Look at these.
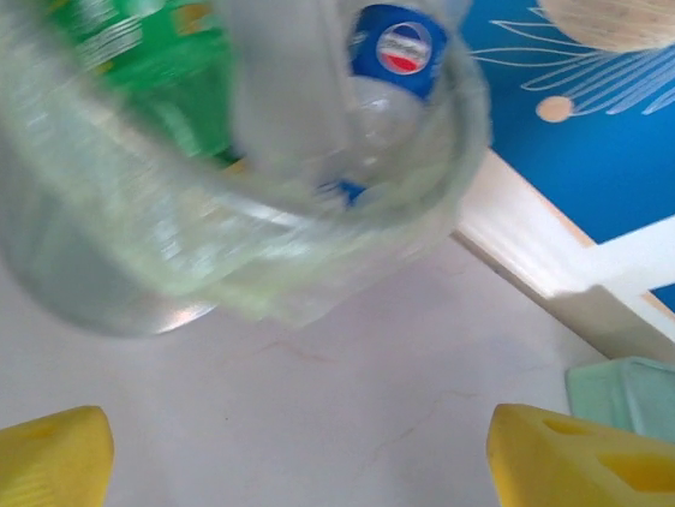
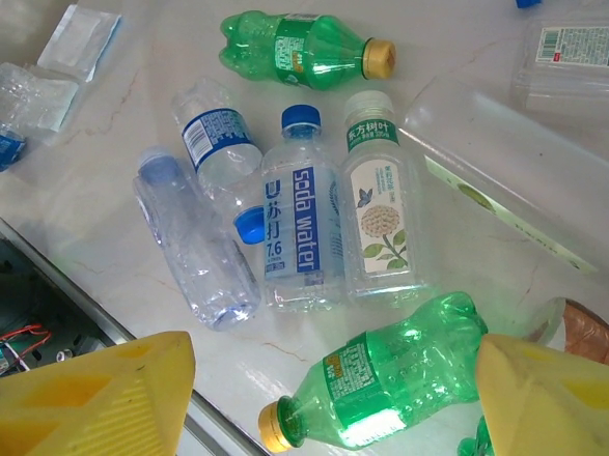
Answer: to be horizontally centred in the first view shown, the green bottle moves right.
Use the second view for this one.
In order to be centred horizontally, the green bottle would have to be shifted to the left.
